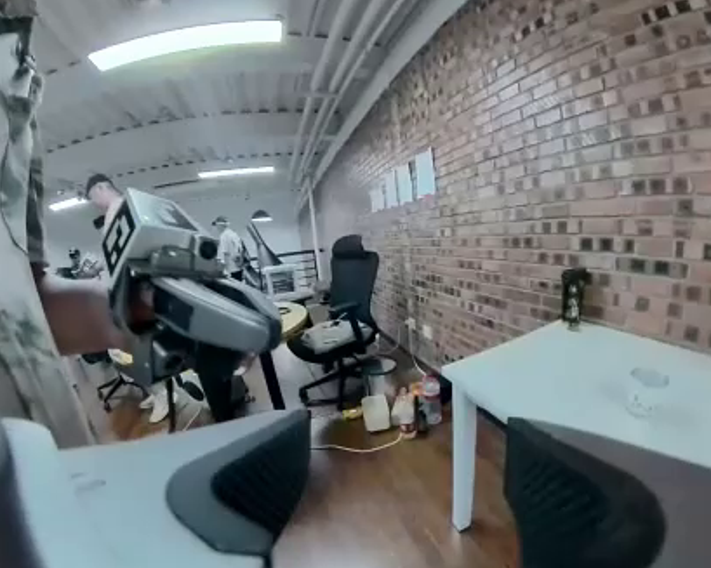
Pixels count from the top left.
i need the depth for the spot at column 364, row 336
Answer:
171.8 centimetres.
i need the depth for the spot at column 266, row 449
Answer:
6.9 centimetres.
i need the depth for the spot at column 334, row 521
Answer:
89.4 centimetres.
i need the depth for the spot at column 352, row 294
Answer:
191.0 centimetres.
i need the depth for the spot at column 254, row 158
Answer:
452.0 centimetres.
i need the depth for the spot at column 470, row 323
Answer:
138.4 centimetres.
